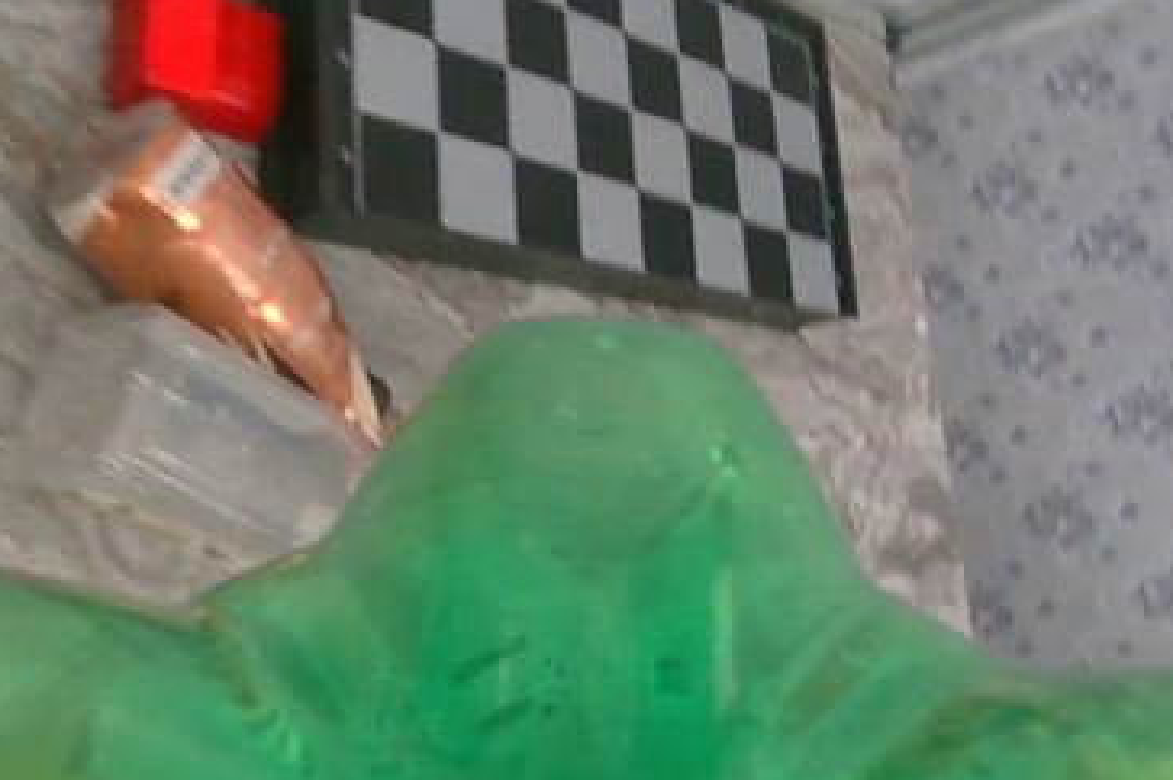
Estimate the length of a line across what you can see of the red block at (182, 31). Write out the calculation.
Physical size ≈ 6.5 cm
Endpoints: (108, 11), (282, 59)
Apparent size = √((282 - 108)² + (59 - 11)²) = 180 px
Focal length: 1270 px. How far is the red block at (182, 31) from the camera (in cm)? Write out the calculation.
Distance from the camera = focal length · physical size / apparent size = 1270 · 6.5 / 180 = 45.9 cm
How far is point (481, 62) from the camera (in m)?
0.538
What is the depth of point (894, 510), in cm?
76.2
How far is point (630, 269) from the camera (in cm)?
57.7
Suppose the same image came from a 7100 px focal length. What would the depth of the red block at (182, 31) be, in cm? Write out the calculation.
Distance from the camera = focal length · physical size / apparent size = 7100 · 6.5 / 180 = 256.4 cm
